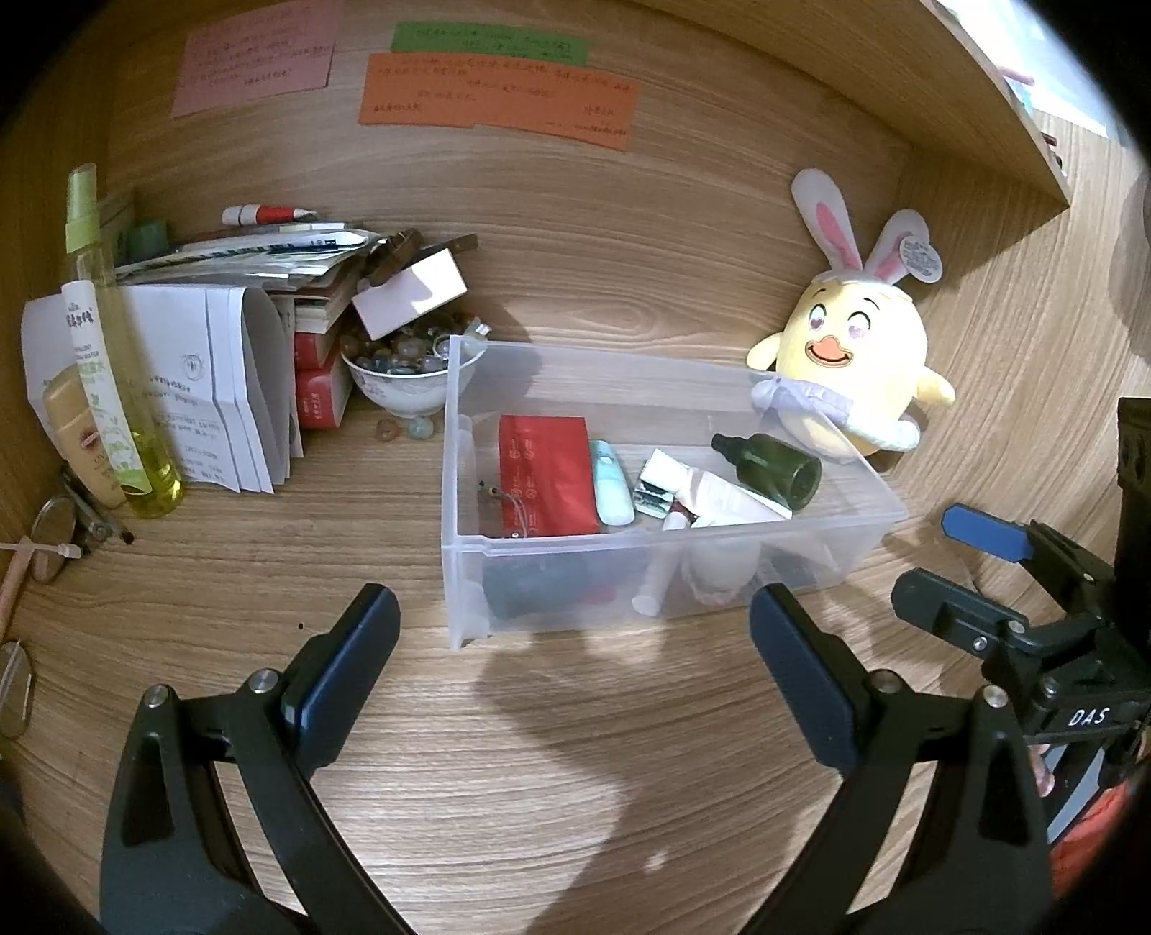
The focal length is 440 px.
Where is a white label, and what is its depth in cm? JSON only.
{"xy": [917, 254], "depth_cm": 30.4}
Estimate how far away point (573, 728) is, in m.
0.170
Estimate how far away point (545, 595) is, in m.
0.175
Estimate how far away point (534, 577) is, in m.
0.163
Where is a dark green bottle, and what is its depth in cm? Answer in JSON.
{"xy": [781, 472], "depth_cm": 27.6}
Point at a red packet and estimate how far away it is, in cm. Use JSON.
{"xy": [545, 456], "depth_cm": 26.8}
